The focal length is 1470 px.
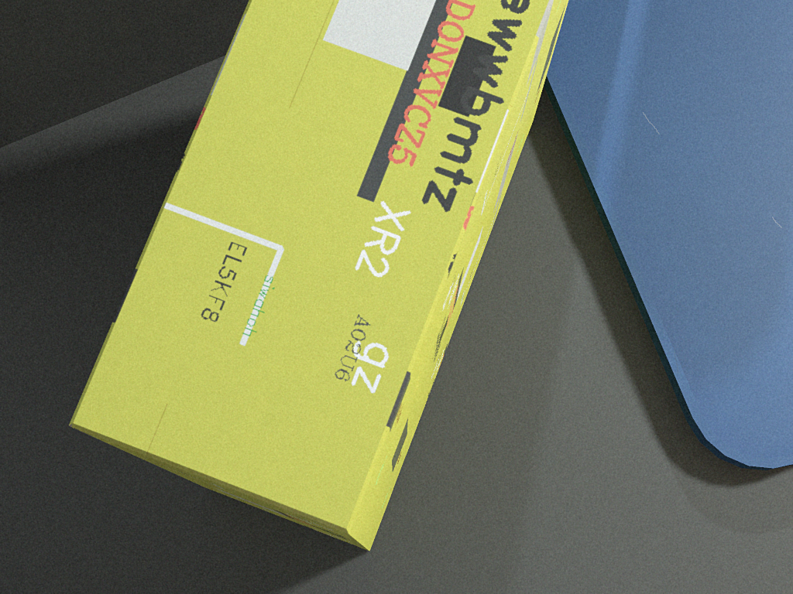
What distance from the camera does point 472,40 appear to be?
31.0cm

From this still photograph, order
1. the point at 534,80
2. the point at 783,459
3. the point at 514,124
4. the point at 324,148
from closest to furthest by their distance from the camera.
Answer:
the point at 324,148
the point at 514,124
the point at 534,80
the point at 783,459

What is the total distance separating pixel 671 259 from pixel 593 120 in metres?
0.057

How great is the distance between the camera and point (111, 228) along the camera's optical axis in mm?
522

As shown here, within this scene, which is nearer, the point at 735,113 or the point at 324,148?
the point at 324,148

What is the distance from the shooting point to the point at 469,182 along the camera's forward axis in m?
0.305

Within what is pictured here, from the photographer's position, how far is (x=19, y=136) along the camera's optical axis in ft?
1.723

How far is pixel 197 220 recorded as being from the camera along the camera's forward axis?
0.303m

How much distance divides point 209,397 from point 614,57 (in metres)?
0.283

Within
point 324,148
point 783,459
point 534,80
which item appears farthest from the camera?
point 783,459

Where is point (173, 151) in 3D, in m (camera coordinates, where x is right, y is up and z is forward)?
(-0.080, 0.052, 0.527)

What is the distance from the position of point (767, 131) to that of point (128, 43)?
0.743 ft

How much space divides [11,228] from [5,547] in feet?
0.368

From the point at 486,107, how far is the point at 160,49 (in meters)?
0.226

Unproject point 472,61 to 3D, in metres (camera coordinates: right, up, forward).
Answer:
(0.016, 0.050, 0.309)

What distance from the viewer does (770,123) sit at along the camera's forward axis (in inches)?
20.69

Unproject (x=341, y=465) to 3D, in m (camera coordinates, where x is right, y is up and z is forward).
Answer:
(-0.011, -0.034, 0.294)

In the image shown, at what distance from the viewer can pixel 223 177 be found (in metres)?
0.305

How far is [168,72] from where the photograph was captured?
0.527 meters

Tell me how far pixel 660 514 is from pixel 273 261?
246mm

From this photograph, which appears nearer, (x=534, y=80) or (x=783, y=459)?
(x=534, y=80)

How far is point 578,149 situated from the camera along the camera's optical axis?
0.516m

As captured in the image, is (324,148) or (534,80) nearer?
(324,148)
